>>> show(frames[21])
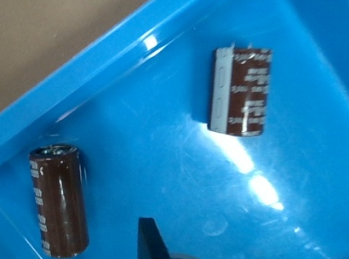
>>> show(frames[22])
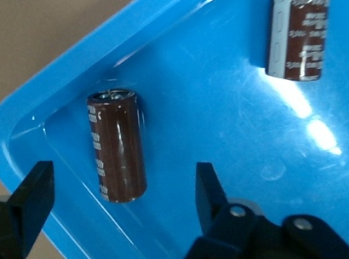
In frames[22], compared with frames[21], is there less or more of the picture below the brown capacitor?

More

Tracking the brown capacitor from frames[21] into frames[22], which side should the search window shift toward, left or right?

Right

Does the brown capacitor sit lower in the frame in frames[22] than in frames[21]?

No

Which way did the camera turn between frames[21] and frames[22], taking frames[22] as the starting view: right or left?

Right

